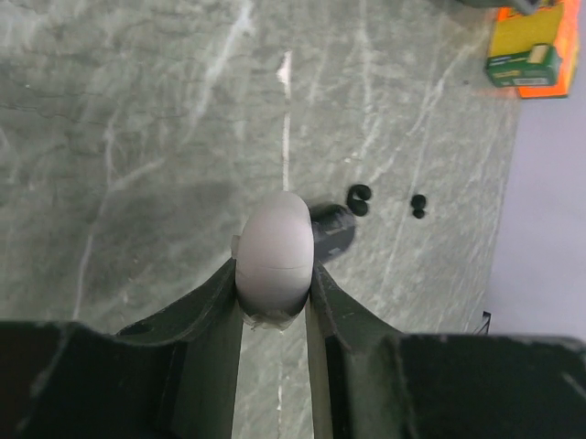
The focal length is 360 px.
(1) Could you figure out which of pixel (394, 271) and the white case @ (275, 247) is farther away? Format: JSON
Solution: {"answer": "pixel (394, 271)"}
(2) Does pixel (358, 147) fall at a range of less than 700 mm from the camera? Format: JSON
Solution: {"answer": true}
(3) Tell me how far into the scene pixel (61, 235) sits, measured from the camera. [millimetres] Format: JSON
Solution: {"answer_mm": 147}
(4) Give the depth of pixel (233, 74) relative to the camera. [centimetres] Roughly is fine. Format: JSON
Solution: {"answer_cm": 19}
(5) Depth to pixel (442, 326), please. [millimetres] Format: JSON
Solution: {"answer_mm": 550}
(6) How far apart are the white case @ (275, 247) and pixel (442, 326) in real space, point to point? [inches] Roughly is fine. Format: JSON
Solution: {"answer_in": 21}
